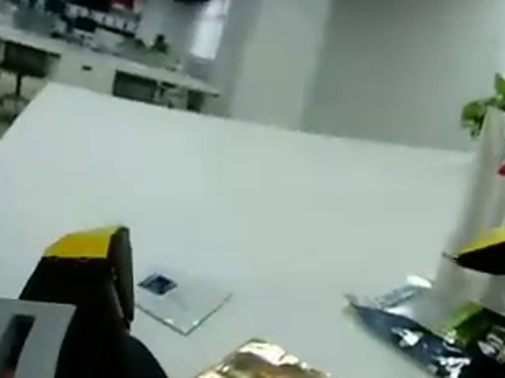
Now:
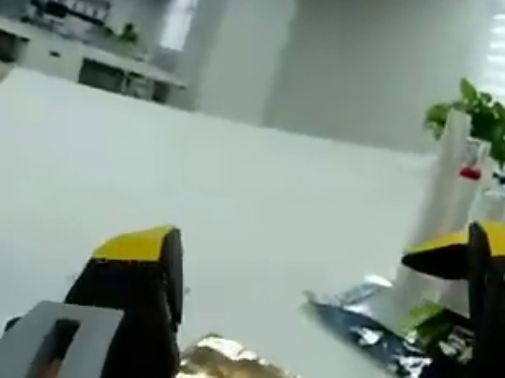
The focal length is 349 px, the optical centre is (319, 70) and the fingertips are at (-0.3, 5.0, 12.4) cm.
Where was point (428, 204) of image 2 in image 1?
[468, 204]
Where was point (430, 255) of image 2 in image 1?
[481, 253]
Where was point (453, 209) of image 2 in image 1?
[492, 208]
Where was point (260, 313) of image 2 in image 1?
[303, 317]
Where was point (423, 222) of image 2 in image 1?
[463, 222]
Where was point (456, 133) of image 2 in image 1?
[494, 131]
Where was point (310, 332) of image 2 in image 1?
[352, 335]
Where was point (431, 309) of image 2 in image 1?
[472, 309]
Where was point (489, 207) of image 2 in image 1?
out of view
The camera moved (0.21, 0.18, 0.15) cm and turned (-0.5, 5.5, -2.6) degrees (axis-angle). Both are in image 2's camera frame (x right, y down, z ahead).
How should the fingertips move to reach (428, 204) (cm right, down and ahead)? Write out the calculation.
Same point in image 1: (468, 204)
Lens distortion: too large to triangulate
Depth ≈ 31.1 cm
Right of the camera ≈ 10.7 cm
Down from the camera ≈ 13.1 cm
From the fingertips = (right, down, depth) - fingertips = (10.7, 13.1, 31.1) - (-0.3, 5.0, 12.4) = (11.0, 8.1, 18.7) cm
Between the fingers? no
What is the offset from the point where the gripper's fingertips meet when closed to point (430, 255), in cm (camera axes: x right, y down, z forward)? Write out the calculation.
Same point in image 1: (481, 253)
Lens distortion: too large to triangulate
Depth ≈ 17.7 cm
Right of the camera ≈ 6.5 cm
Down from the camera ≈ 10.9 cm
From the fingertips = (right, down, depth) - fingertips = (6.5, 10.9, 17.7) - (-0.3, 5.0, 12.4) = (6.8, 5.9, 5.3) cm
Between the fingers? no
